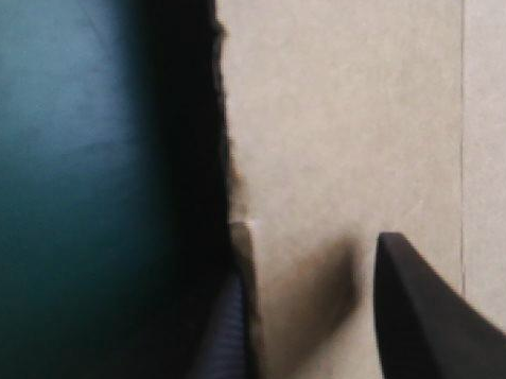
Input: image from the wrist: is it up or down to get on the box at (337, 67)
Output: up
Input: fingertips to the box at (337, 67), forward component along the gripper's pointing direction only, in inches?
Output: 0.8
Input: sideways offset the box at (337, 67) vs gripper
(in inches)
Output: 0.2 right
